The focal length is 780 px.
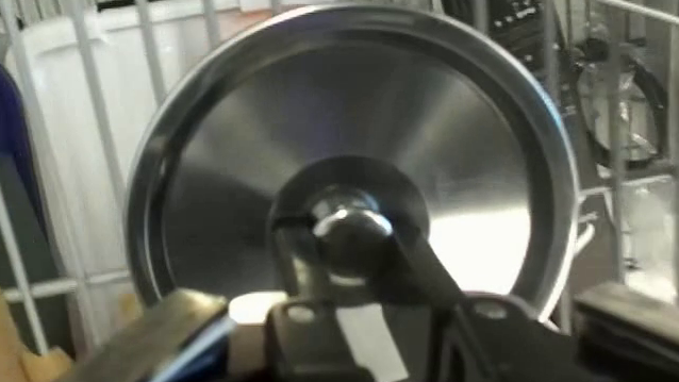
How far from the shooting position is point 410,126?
0.20 meters

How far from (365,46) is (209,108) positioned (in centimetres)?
4.1

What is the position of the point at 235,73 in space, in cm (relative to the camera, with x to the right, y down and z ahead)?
(-2.6, -2.9, 19.1)

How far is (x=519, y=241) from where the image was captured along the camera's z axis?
0.21 m

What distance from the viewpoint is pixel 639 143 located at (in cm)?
79.1

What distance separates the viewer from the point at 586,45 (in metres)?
0.78

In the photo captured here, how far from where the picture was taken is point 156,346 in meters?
0.11

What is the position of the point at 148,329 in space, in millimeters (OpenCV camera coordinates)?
(-29, 21, 116)

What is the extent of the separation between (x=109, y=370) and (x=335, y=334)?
0.04 m

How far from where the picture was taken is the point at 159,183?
0.634ft

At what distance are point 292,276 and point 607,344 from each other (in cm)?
5.3

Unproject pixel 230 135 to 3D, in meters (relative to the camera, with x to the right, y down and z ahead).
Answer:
(-0.027, -0.014, 0.194)

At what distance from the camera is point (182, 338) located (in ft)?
0.37

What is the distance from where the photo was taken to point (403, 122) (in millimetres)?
200

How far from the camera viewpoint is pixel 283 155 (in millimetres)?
196

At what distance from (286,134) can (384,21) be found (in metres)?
0.04

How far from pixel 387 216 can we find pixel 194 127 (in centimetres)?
5.2

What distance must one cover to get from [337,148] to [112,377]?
10.5 centimetres
